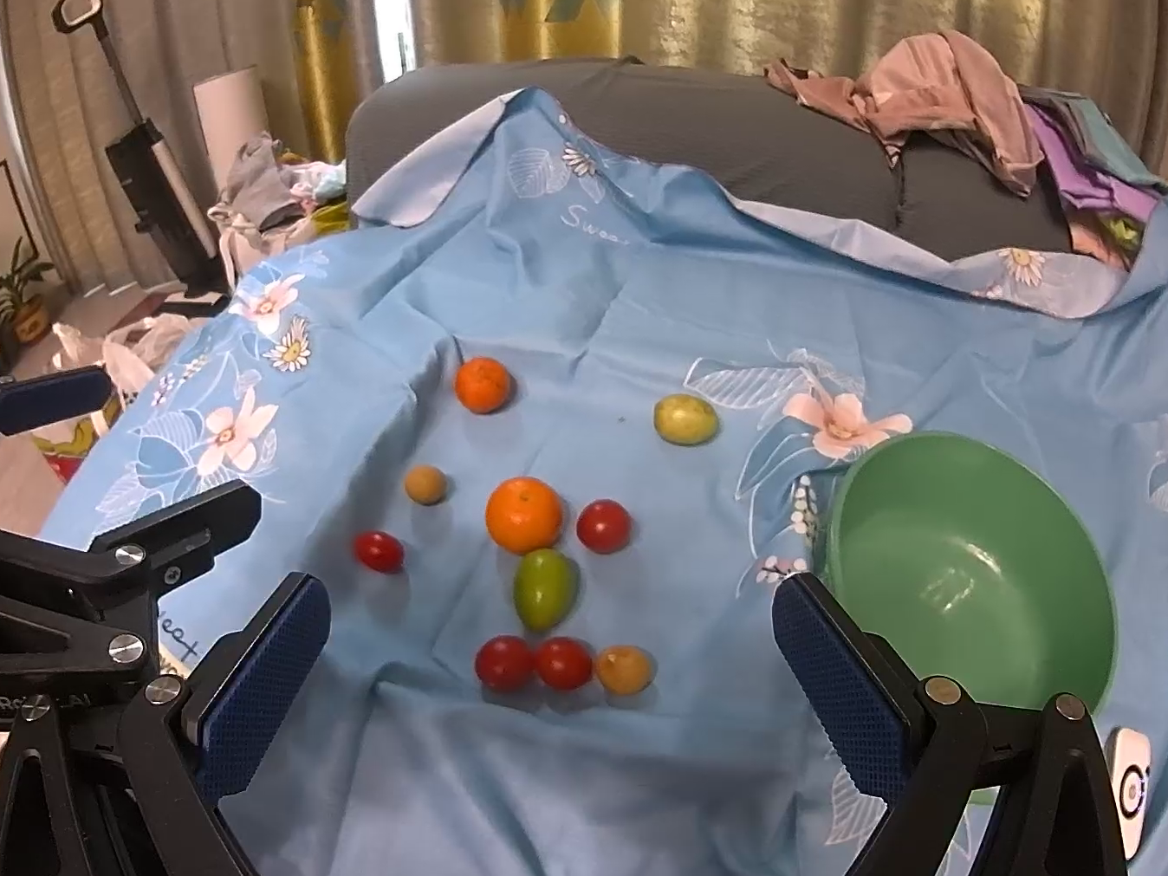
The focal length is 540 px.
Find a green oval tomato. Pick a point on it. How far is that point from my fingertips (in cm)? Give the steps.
Where the fingertips would meet: at (556, 569), depth ≈ 12.9 cm
Green oval tomato: at (548, 580), depth ≈ 27.5 cm
Ahead = object depth - fingertip depth = 27.5 - 12.9 = 14.6 cm
Right of the fingertips ≈ -0.3 cm
Down from the fingertips ≈ 4.7 cm
Straight-line distance = sqrt(ahead^2 + right^2 + down^2) = sqrt(14.6^2 + (-0.3)^2 + 4.7^2) = 15.3 cm
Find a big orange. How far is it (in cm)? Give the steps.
Location: (523, 517)
Edges: (485, 515), (562, 515)
Apparent span = 562 - 485 = 77 px
True span ≈ 4.5 cm
Distance = focal length * true span / apparent span = 540 * 4.5 / 77 = 31.6 cm
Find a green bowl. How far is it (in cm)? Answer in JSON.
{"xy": [957, 556], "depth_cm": 27.4}
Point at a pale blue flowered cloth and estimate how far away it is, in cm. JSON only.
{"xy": [418, 814], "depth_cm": 19.4}
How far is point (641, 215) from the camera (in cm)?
59.7
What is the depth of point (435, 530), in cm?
33.3
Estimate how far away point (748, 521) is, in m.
0.325
